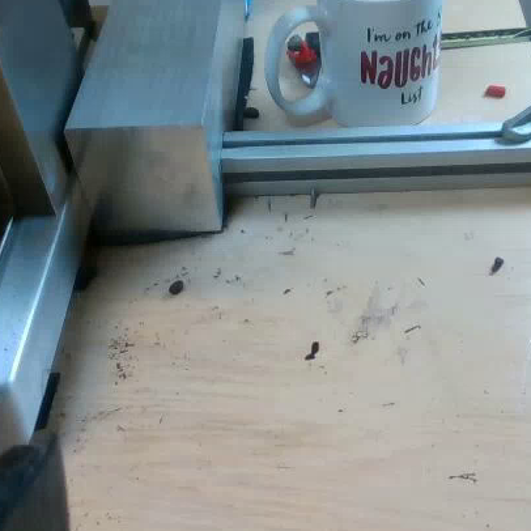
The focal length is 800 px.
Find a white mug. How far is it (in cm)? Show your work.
Position in the image: (370, 50)
Opposite edges: (266, 56), (440, 56)
Size in pixels = 440 - 266 = 174 px
True size ≈ 11.8 cm
Depth = focal length · true size / size in pixels = 800 · 11.8 / 174 = 54.3 cm
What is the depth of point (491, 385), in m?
0.405
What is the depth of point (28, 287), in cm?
39.6
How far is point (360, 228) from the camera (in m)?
0.496
